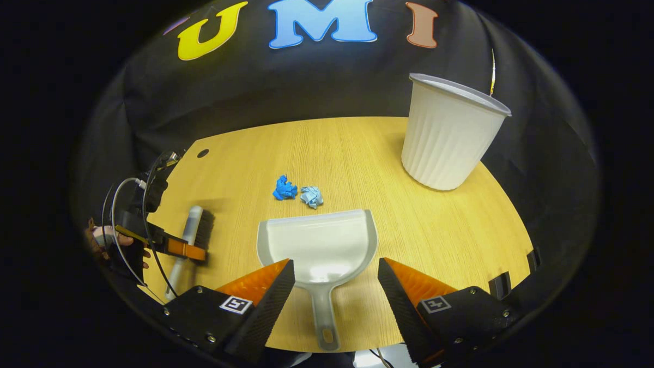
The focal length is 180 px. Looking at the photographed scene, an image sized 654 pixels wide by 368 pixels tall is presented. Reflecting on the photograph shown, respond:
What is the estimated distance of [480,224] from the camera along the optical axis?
25.2 cm

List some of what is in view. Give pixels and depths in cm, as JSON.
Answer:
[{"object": "dustpan", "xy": [319, 243], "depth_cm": 27.0}]

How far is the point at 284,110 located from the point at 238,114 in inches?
6.86

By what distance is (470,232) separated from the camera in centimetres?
24.6

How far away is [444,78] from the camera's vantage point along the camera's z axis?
1.411 ft

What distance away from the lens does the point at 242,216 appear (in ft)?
1.067

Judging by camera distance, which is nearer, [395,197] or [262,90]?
[395,197]

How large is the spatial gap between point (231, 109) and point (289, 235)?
1.778 ft

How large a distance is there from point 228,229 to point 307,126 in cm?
44.0

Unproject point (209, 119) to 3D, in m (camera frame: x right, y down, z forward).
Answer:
(-0.458, -0.283, 0.517)

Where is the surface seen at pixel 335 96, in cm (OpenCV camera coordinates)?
(2.5, -33.5, 51.9)

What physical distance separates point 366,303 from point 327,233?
0.147 metres

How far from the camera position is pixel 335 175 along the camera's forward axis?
394 millimetres

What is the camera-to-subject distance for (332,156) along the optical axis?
0.446 metres

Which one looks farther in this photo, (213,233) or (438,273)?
(213,233)

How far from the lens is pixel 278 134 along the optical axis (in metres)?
0.544

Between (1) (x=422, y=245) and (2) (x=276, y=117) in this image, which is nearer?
(1) (x=422, y=245)

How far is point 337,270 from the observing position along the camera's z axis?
9.28 inches
